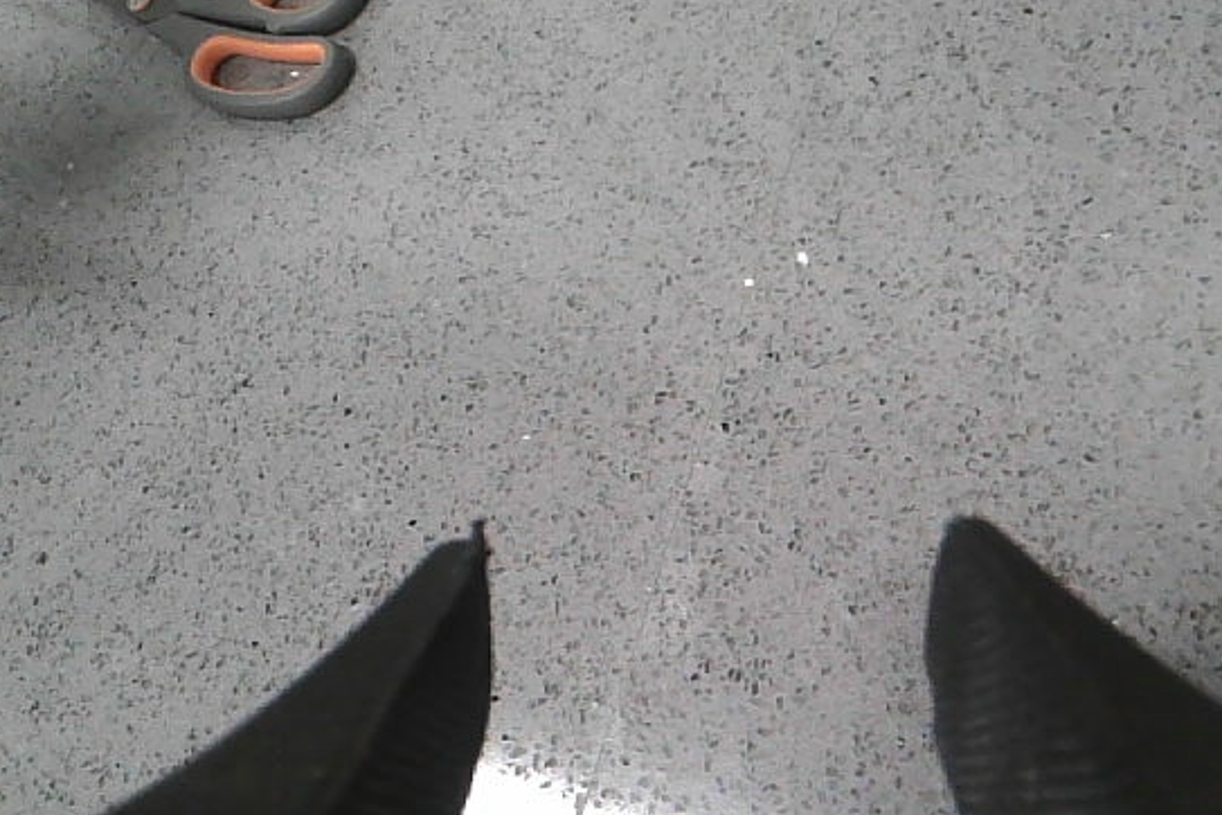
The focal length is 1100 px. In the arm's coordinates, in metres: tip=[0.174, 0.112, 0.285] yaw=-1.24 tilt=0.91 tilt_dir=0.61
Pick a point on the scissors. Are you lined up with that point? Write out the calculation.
Scissors: pixel (282, 75)
Where the gripper would land if lowered vertically: (969, 766)
Offset right in the image ~ -0.224 m
Offset up in the image ~ 0.262 m
Image right, in the arm's axes = (cos(yaw), sin(yaw)) = (cos(-1.24), sin(-1.24)) = (0.325, -0.946)
Image up, in the arm's axes = (-sin(yaw), cos(yaw)) = (0.946, 0.325)
Move = offset right * image right + offset up * image up = -0.224 * (0.325, -0.946) + 0.262 * (0.946, 0.325) = (0.175, 0.297) m
Target = tip + move = (0.174, 0.112) + (0.175, 0.297) = (0.349, 0.409) m
Distance to move = sqrt(0.175**2 + 0.297**2) = 0.345 m
Lined up (within 0.02 m)? 0.345 >= 0.02, so no
